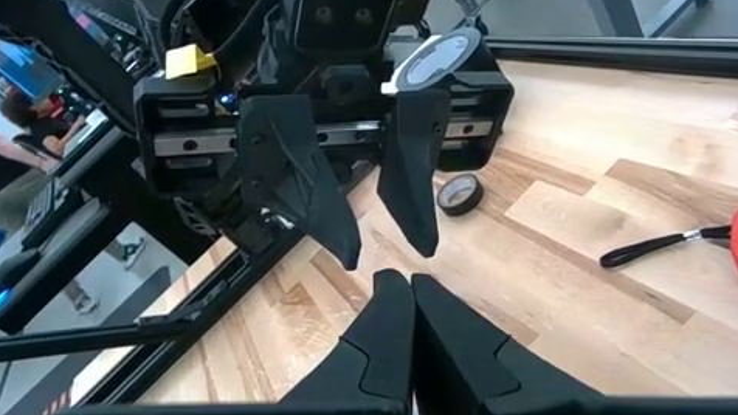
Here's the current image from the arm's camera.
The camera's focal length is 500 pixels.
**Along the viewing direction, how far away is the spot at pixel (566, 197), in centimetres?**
40.2 centimetres.

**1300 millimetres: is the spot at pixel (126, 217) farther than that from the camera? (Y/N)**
N.

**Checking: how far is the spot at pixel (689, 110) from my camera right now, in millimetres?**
388 millimetres.

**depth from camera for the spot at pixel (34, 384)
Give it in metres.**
2.925 metres.

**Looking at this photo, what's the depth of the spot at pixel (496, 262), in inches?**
15.8 inches.

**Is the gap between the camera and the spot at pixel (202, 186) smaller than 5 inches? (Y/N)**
N.

